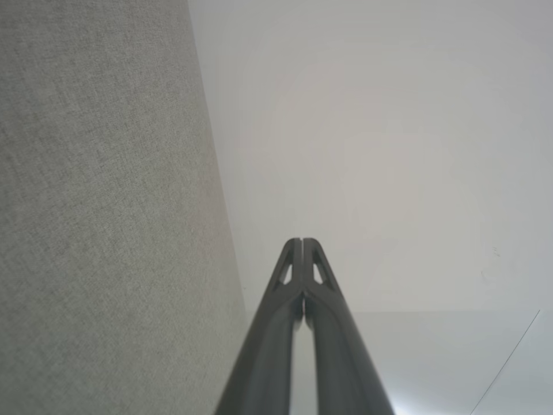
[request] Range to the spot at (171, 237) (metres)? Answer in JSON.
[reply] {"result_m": 0.251}
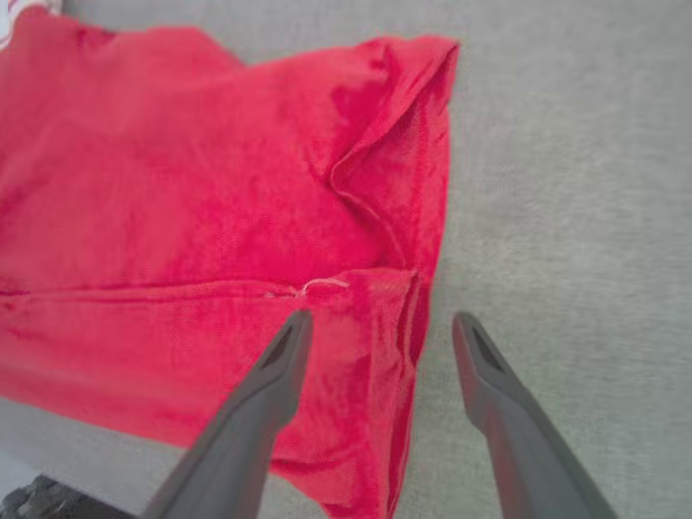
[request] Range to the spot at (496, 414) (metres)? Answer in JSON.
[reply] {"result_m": 0.073}
